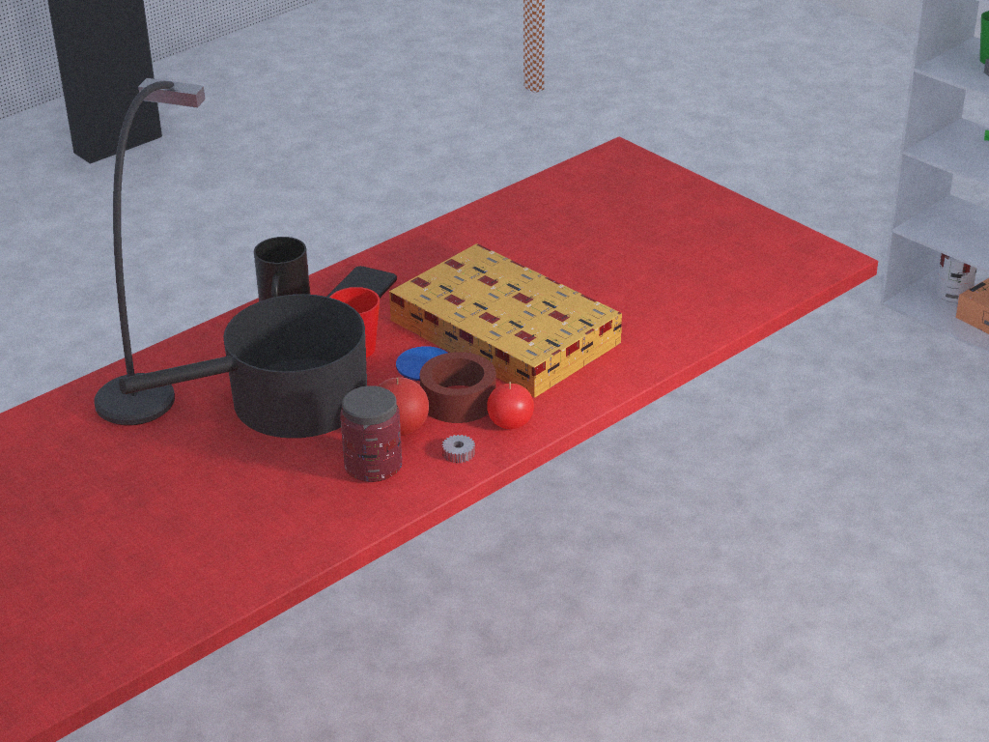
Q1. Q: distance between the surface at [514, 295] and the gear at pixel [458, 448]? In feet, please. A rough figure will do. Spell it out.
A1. One foot

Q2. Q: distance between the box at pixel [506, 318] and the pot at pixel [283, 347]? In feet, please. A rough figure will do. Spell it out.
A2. One foot

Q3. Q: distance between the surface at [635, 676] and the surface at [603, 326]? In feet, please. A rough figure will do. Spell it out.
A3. Three feet

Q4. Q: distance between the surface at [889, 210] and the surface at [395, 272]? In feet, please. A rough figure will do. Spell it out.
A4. Seven feet

